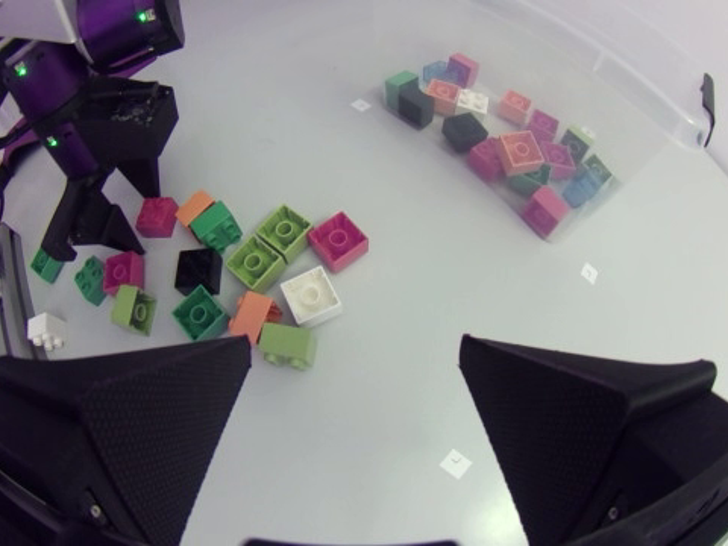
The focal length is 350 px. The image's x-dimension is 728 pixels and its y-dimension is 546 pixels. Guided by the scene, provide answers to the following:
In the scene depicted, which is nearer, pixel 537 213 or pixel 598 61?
pixel 598 61

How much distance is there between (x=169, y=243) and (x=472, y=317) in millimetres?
258

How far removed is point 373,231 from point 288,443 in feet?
0.563

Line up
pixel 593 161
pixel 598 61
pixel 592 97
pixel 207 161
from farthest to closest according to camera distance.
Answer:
pixel 207 161
pixel 593 161
pixel 592 97
pixel 598 61

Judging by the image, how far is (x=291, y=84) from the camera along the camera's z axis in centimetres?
35.5

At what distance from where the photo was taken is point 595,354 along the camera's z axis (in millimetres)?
229

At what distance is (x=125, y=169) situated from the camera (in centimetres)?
24.2

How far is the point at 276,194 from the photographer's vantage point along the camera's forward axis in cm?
28.8

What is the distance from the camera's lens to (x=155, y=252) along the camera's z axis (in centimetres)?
26.5

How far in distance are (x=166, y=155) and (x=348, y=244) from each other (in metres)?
0.236

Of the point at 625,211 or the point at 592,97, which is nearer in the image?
the point at 592,97

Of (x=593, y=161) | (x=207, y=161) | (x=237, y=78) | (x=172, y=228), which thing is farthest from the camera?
(x=237, y=78)

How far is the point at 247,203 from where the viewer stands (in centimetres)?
28.4

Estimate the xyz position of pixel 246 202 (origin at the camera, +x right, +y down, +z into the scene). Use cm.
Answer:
(-10.3, -6.1, 28.5)

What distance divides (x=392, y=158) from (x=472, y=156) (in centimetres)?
7.4

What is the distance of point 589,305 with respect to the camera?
246mm

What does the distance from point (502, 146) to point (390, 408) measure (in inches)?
8.29

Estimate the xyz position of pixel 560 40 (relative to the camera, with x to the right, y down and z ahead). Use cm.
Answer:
(10.3, -11.9, 12.7)

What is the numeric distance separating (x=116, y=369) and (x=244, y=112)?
0.358m

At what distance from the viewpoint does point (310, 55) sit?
0.384 meters

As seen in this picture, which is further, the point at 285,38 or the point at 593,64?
the point at 285,38

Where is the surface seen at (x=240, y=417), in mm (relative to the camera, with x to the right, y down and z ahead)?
(-85, 101, 213)

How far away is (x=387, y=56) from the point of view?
269mm
